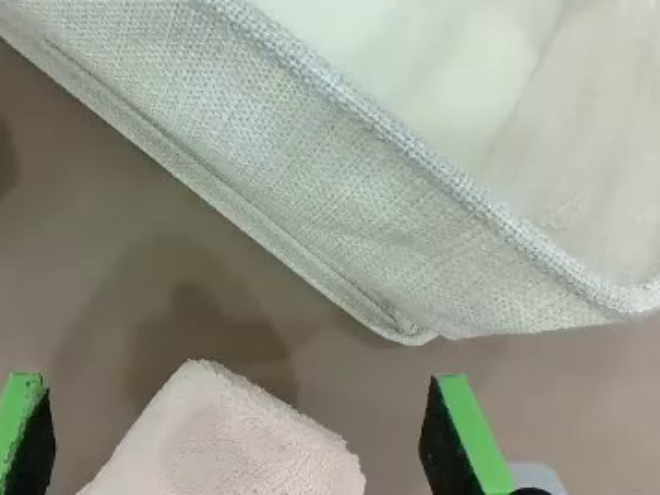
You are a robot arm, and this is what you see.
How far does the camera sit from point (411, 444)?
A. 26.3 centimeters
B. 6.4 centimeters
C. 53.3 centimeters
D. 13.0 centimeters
A. 26.3 centimeters
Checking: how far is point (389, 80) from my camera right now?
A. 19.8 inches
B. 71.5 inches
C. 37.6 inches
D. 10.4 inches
D. 10.4 inches
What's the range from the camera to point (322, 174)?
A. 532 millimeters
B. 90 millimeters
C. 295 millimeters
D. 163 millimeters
D. 163 millimeters
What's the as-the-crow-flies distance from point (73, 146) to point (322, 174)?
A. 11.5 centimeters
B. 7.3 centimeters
A. 11.5 centimeters
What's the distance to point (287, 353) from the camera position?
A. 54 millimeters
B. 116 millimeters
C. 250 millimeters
C. 250 millimeters
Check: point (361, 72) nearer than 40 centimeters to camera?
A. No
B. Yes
B. Yes
